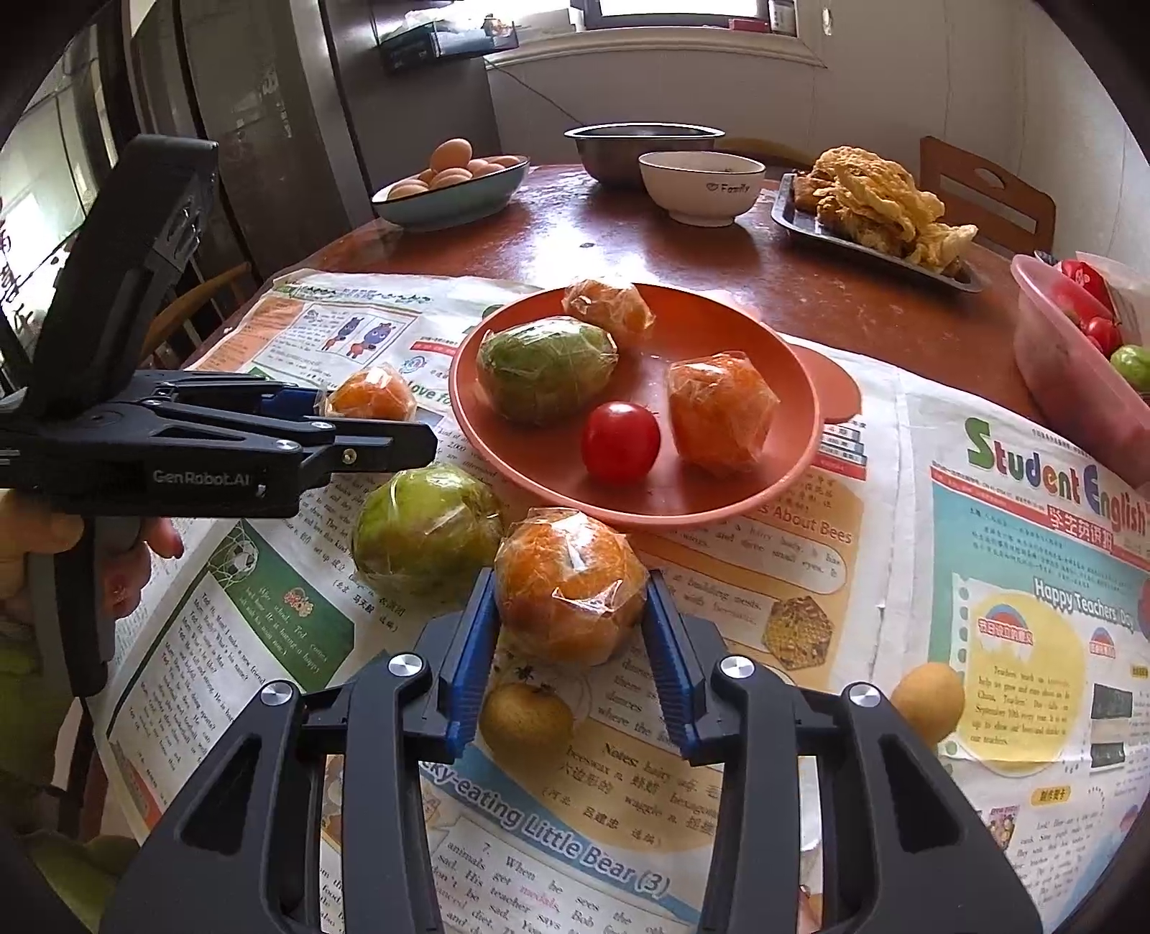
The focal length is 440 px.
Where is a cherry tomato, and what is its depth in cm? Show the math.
Pixel: (621, 440)
Edge pixels: (617, 485), (624, 402)
Apparent size = sqrt((624 - 617)^2 + (485 - 402)^2) = 83 px
Physical size ≈ 2.9 cm
Depth = focal length * physical size / apparent size = 440 * 2.9 / 83 = 15.4 cm
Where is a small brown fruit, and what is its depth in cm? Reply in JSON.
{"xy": [527, 715], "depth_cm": 9.8}
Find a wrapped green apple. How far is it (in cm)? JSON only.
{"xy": [428, 532], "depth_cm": 11.7}
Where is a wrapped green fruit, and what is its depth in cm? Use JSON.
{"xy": [546, 368], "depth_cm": 16.0}
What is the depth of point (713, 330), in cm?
19.5
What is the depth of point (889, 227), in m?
0.267
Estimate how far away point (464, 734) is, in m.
0.071
